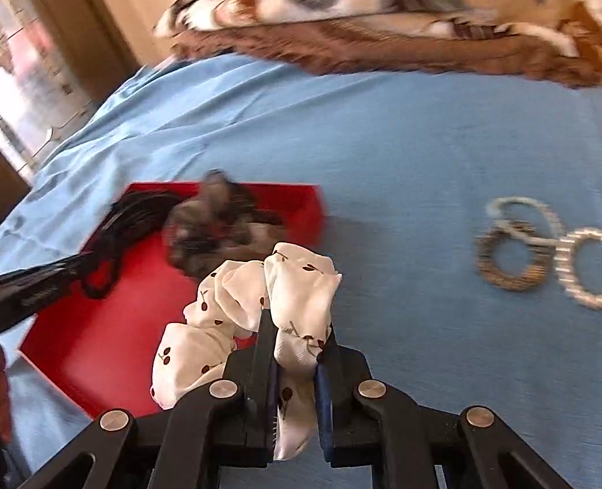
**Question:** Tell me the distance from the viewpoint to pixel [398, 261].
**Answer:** 25.9 centimeters.

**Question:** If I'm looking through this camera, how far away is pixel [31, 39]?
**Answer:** 71.3 centimeters.

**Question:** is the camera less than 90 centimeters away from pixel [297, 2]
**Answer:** Yes.

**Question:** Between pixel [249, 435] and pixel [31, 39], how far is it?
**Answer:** 123.7 centimeters.

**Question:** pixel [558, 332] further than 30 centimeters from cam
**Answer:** No.

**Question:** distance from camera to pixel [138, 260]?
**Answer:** 33.5 centimeters.

